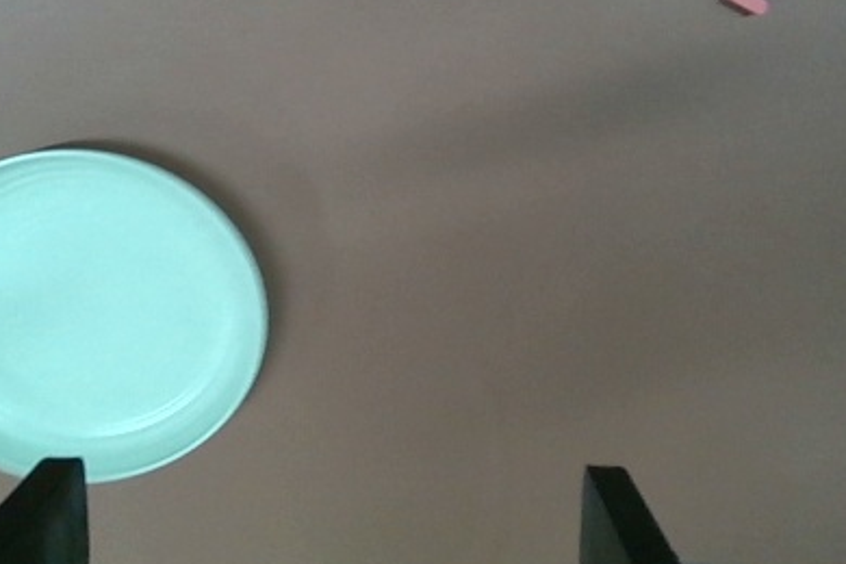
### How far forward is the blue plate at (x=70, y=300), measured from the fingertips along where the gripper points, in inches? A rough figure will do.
12 in

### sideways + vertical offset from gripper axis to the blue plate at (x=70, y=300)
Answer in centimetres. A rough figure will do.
left 17 cm / down 3 cm

